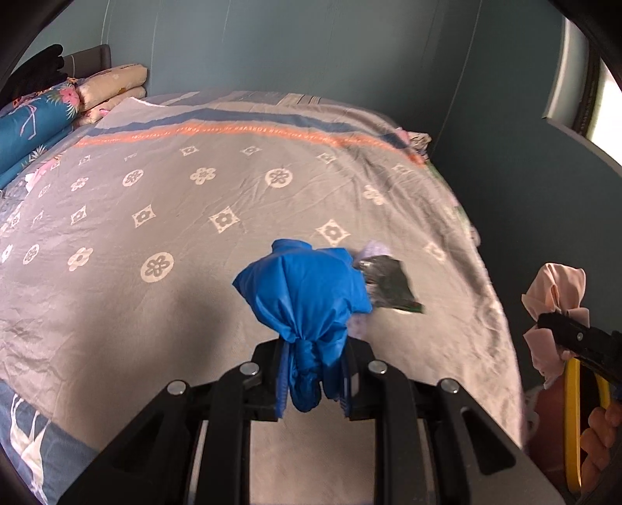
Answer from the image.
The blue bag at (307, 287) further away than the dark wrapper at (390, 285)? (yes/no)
no

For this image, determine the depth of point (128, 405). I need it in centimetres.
13.6 centimetres

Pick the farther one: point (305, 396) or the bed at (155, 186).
the bed at (155, 186)

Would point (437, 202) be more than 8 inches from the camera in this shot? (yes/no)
yes

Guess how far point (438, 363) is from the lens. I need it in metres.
0.215 metres

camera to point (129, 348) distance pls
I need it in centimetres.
17.3 centimetres

